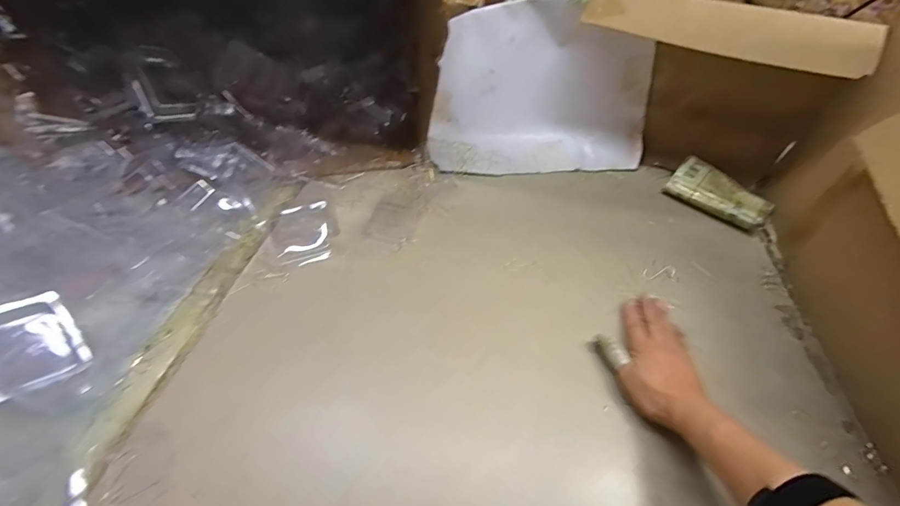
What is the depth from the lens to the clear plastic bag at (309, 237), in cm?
54.5
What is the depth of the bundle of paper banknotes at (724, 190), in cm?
63.3
